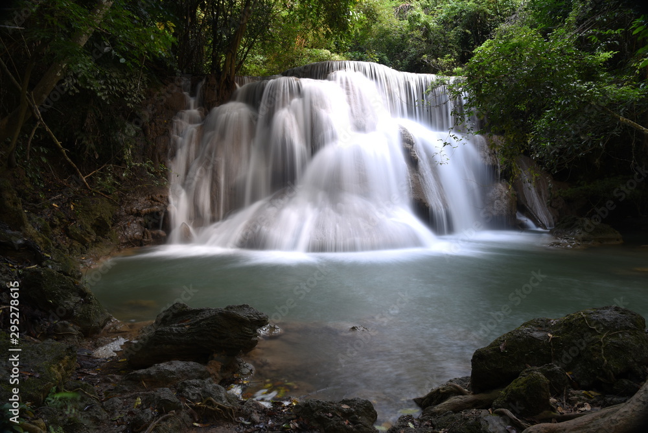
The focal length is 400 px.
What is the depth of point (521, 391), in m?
2.62
